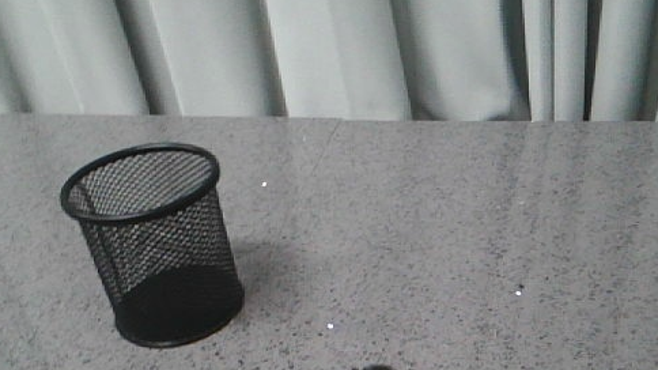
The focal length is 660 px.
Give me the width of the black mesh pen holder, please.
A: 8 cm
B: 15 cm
A
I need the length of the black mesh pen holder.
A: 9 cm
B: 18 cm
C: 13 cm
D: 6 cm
C
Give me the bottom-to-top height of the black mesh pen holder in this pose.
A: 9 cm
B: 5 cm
A
